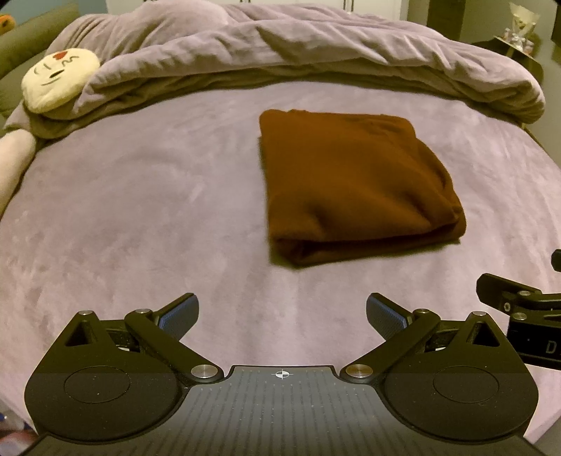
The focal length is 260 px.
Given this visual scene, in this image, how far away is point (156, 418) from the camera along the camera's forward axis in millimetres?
43

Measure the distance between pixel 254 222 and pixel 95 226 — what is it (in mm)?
238

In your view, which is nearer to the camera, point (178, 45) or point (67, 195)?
point (67, 195)

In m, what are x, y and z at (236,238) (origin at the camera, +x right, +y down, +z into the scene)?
(-0.052, 0.009, 0.295)

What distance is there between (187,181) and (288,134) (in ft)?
0.53

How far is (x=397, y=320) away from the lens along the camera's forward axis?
0.09 metres

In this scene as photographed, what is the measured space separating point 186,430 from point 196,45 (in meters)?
0.68

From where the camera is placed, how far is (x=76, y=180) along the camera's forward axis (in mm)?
386

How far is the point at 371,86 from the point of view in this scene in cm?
54.6

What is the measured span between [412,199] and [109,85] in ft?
2.33

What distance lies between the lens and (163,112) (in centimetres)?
51.2

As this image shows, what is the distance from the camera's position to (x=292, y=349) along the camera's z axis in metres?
0.22

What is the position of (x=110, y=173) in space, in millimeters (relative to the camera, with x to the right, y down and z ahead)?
(-305, -103, 387)

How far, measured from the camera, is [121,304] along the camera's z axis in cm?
24.1

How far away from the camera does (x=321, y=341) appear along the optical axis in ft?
0.72

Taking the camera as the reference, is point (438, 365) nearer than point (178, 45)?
Yes

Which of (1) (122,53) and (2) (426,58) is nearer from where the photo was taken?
(2) (426,58)
